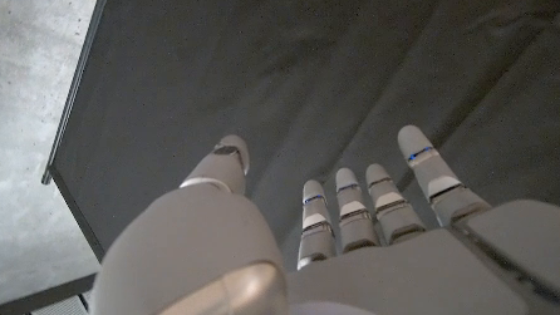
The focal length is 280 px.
- nearer the camera? the spot at pixel <29, 252> or the curtain located at <379, 59>
A. the spot at pixel <29, 252> B. the curtain located at <379, 59>
- B
- From where this photo was taken, how far away is the spot at pixel <489, 141>?
A. 12.3 inches B. 51.3 inches C. 31.9 inches D. 19.8 inches
- A
- Is the spot at pixel <309, 50> in front of the spot at pixel <497, 63>, as seen from the camera?
A. Yes B. No
- B
